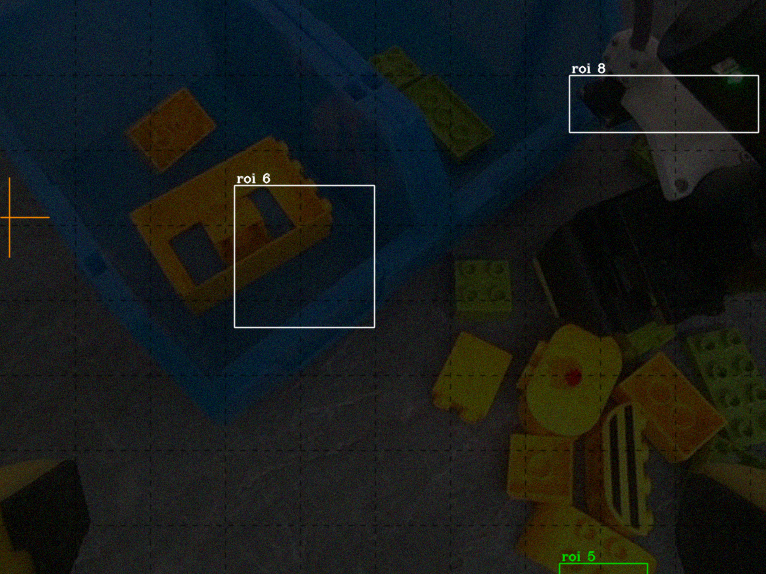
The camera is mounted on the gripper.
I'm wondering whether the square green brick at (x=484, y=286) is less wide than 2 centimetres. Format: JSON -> {"estimate": false}
